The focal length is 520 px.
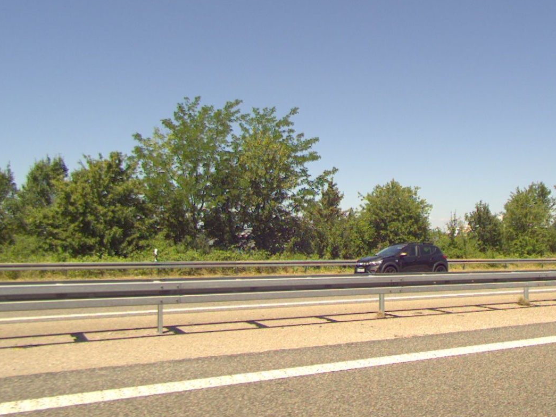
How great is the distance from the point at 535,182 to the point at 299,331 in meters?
52.6

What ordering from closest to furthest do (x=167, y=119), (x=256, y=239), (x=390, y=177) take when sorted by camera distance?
(x=167, y=119) < (x=256, y=239) < (x=390, y=177)

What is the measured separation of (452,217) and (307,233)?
11445mm

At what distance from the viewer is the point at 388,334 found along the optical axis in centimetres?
738

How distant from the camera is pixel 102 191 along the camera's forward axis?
101 feet

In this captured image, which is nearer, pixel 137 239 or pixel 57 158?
pixel 137 239

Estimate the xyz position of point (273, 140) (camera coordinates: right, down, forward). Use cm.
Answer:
(-24, -390, 3174)

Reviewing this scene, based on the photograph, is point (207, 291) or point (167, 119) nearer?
point (207, 291)

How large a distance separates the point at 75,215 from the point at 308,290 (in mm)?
22458

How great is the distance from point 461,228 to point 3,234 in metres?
33.3

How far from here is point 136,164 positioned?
33527 mm

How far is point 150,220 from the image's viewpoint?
102ft

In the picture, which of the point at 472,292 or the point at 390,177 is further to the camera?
the point at 390,177

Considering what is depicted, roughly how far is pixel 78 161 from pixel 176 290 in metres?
24.3

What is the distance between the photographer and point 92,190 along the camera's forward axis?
29.4 meters

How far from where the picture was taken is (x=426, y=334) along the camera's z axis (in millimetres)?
7366

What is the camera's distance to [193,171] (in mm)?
32303

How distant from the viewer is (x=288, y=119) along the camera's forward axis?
33259 millimetres

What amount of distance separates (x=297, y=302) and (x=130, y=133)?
74.0 ft

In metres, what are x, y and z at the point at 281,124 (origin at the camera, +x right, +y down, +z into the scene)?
(0.27, -5.14, 33.53)

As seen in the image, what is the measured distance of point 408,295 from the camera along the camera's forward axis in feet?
40.6

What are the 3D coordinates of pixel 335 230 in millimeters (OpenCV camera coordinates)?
(3816, 1398, 33893)

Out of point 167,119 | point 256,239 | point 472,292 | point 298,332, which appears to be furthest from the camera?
point 256,239
